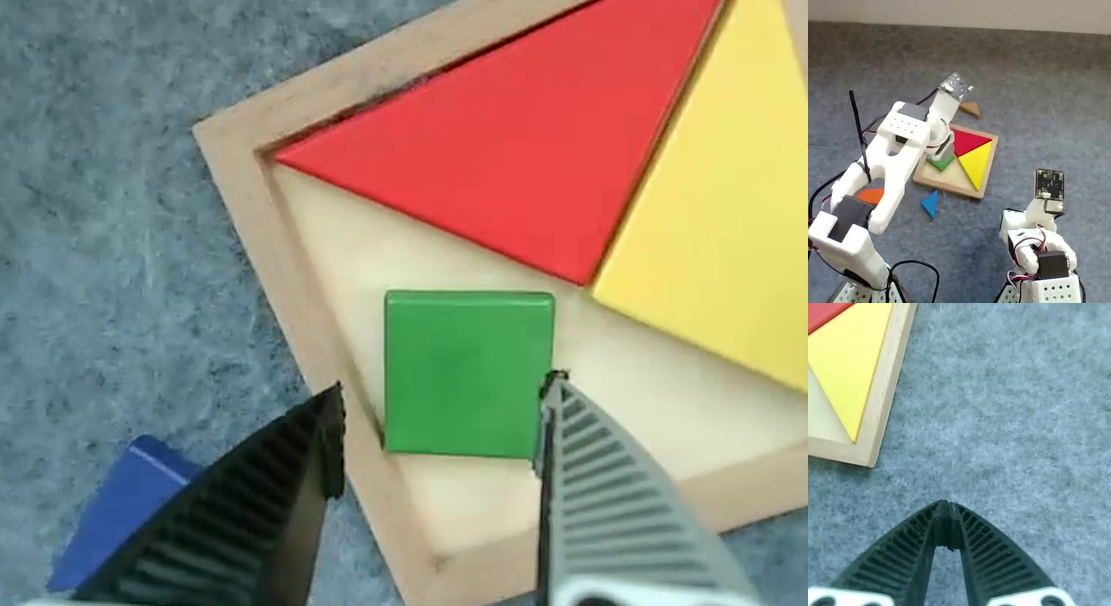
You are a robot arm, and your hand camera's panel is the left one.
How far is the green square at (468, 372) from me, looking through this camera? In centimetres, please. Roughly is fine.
15 cm

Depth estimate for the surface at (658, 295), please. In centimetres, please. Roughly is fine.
14 cm

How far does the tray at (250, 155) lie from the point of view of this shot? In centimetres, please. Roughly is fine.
14 cm

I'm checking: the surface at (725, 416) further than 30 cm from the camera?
no

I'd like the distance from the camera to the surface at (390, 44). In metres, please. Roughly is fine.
0.13 m

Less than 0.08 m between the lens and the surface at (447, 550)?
no

